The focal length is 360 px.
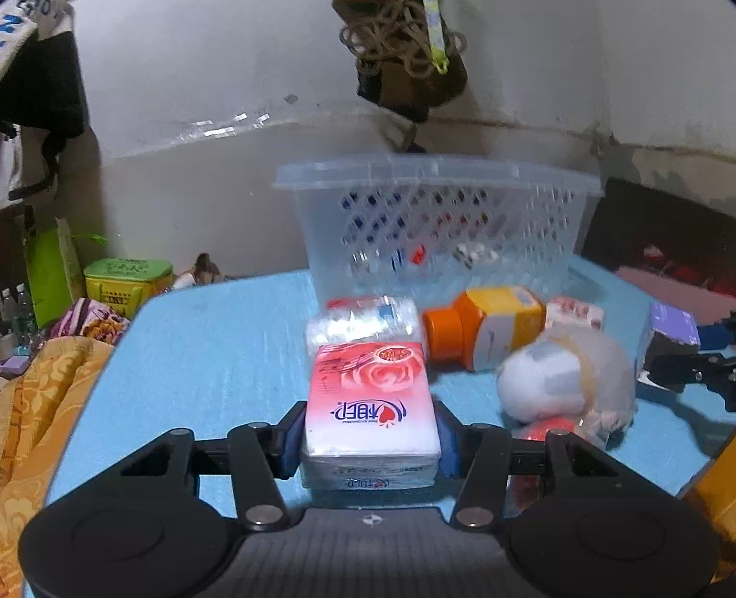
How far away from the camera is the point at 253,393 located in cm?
21.3

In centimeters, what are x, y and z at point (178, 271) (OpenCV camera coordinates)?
(-58.5, -9.4, 99.2)

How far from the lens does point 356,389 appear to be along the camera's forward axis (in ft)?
0.45

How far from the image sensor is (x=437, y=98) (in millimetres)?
767

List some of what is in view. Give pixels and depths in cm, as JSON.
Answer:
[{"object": "pink rose-print tissue pack", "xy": [372, 404], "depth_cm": 13.0}, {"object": "blue table", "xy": [215, 343], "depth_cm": 27.1}]

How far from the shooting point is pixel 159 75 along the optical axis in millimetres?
760

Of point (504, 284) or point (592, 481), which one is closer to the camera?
point (592, 481)

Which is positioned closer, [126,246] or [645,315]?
[645,315]

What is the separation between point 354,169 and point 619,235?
4.015 ft

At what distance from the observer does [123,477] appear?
0.06 m

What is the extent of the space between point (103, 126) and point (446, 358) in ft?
3.81

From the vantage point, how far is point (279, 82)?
858mm

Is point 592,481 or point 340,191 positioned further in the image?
point 340,191

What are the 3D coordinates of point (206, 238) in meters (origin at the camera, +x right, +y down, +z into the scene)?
(-0.479, -0.186, 0.978)

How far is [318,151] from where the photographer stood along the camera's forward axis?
957 mm

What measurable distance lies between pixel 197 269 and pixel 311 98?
1.970ft

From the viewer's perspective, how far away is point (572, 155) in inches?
42.94

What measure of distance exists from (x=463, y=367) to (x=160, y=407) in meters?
0.20
